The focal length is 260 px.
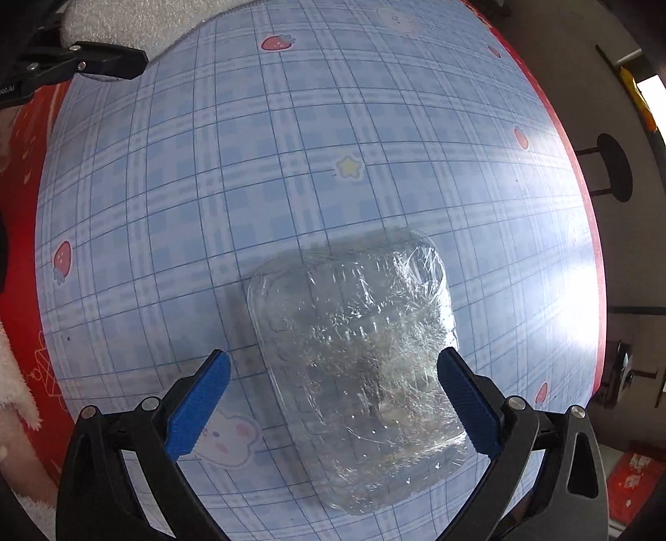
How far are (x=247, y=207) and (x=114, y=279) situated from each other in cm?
9.6

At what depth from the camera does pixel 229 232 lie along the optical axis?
0.129 meters

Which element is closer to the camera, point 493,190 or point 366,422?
point 366,422

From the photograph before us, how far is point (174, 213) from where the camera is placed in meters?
0.123

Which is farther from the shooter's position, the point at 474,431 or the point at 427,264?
the point at 427,264

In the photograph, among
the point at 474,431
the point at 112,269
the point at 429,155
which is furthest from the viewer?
the point at 429,155

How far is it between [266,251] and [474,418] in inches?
4.79

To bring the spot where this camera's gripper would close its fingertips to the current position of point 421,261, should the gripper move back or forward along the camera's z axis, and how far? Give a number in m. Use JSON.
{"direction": "forward", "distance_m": 0.020}

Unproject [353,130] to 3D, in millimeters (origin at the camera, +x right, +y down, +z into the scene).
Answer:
(14, -94, 145)

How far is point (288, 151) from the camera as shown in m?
0.136

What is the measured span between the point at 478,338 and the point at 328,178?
0.483ft

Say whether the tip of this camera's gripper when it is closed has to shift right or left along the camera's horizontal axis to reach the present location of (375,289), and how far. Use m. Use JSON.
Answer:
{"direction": "right", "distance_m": 0.023}

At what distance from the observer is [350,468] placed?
0.137 m

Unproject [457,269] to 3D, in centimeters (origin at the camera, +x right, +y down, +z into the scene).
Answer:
(8.3, -0.4, 15.5)

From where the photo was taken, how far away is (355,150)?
0.144 meters

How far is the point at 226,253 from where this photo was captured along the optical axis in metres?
0.129

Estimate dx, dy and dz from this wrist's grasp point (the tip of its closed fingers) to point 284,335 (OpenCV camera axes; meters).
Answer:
(-0.026, -0.005, 0.004)

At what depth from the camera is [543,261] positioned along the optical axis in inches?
6.96

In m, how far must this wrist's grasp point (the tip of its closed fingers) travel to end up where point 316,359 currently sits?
0.014

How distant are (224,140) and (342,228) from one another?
9.0cm

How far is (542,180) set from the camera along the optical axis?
0.183m

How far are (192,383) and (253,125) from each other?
14.3cm

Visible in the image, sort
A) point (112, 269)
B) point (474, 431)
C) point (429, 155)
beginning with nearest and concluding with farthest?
point (474, 431)
point (112, 269)
point (429, 155)

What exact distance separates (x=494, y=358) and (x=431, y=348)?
0.225 feet

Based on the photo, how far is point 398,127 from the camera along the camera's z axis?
0.496ft

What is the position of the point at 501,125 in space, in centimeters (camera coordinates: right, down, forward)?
(16.4, -14.5, 17.4)

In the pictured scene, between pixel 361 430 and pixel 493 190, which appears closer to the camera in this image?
pixel 361 430
